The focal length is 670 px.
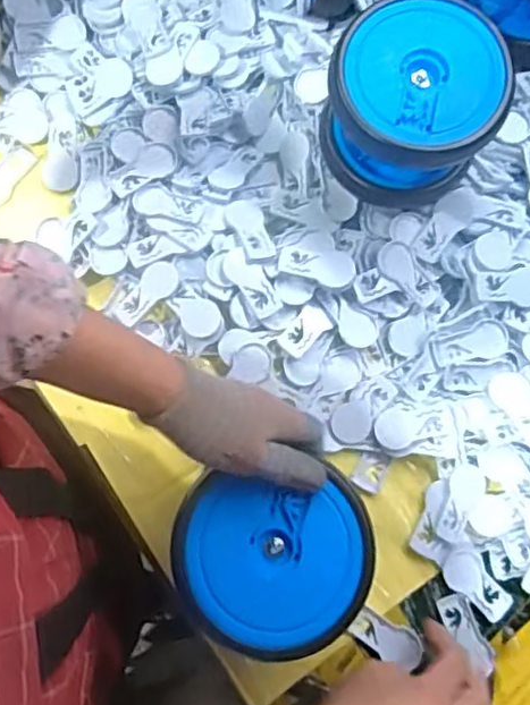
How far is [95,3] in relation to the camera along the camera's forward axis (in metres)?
0.60

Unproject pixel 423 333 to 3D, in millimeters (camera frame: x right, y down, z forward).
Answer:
(139, -18, 590)

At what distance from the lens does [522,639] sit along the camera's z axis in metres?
0.57

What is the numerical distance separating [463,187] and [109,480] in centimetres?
39.4

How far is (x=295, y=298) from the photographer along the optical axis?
0.57 metres

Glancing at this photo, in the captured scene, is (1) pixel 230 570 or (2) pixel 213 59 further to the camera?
(2) pixel 213 59

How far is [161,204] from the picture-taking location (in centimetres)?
58.7

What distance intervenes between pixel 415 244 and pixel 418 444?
17.2 cm

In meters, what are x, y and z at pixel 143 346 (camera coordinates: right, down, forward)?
(-0.075, -0.005, 0.410)

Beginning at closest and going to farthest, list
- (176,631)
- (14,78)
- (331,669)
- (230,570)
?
(230,570), (331,669), (14,78), (176,631)

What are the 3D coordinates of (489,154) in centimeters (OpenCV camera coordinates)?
(20.1, -17.9, 59.5)

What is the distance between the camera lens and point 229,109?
605 mm

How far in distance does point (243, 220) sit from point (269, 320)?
3.59 inches

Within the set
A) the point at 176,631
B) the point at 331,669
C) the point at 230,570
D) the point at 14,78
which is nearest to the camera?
the point at 230,570

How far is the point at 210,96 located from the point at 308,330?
0.764ft

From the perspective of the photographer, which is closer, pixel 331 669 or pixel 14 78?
pixel 331 669

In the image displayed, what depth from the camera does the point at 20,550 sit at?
1.137 feet

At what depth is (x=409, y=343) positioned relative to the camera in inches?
23.32

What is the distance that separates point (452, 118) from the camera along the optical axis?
0.48 meters

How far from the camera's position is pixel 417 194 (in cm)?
57.2

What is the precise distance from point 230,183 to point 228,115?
0.07m

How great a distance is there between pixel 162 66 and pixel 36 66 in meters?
0.12

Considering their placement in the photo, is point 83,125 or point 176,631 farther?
point 176,631
